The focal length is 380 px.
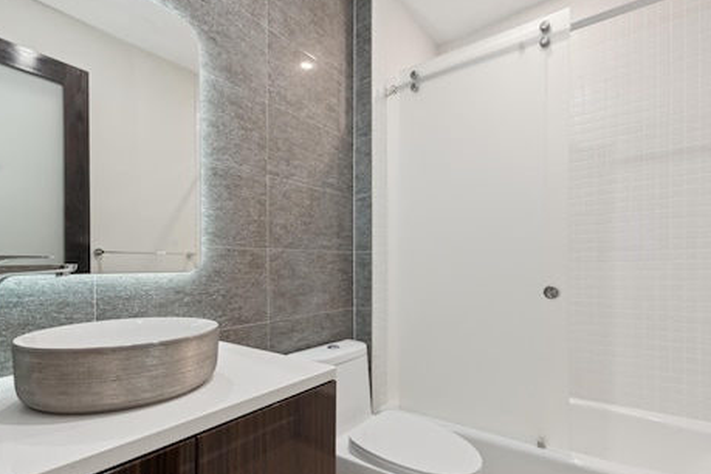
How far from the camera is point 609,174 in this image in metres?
2.00

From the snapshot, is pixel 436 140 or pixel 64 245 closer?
pixel 64 245

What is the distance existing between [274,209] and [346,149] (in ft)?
1.94

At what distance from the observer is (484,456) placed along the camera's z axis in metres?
1.62

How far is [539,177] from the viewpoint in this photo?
1572 mm

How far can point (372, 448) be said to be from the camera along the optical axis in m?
1.30

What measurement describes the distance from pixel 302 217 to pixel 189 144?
554 millimetres

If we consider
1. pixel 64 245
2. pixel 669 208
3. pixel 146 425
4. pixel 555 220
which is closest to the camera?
pixel 146 425

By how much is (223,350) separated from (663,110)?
2.25 metres

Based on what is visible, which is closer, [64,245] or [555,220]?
[64,245]

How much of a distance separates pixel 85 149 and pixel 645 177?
2342 millimetres

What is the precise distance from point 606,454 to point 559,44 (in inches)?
74.6

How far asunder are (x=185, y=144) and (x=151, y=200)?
21 cm

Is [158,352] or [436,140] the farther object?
[436,140]

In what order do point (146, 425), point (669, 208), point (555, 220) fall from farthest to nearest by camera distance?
point (669, 208)
point (555, 220)
point (146, 425)

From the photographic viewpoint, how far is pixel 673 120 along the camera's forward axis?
186cm

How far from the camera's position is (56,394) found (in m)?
0.62

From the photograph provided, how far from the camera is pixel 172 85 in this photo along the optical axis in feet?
3.99

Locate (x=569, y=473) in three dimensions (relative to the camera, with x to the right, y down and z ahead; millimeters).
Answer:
(809, 898, 1427)

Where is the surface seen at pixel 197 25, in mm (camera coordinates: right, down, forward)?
(-530, -705, 1279)

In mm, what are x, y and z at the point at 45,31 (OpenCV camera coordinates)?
(-783, -516, 961)

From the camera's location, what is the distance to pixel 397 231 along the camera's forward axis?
2.01 m

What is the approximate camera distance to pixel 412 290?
6.37 ft
